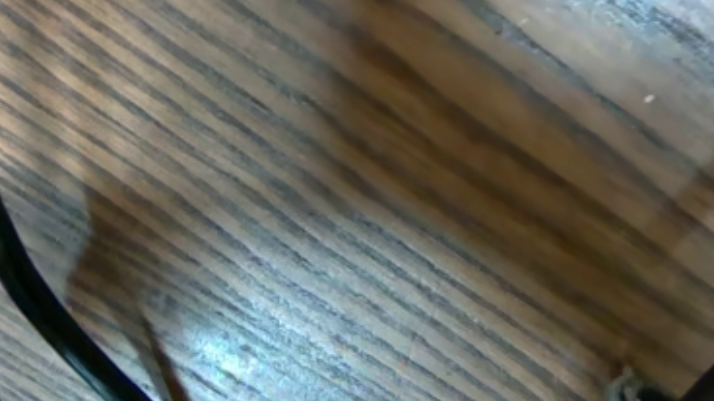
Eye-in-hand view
* **the spot at pixel (259, 8) observed depth:** 85 mm
* **distance camera to the spot at pixel (596, 353):** 97 mm
* **depth to the spot at pixel (619, 181):** 88 mm
* **camera-to-spot at pixel (55, 169) distance:** 96 mm
* **the spot at pixel (447, 121) observed depth:** 88 mm
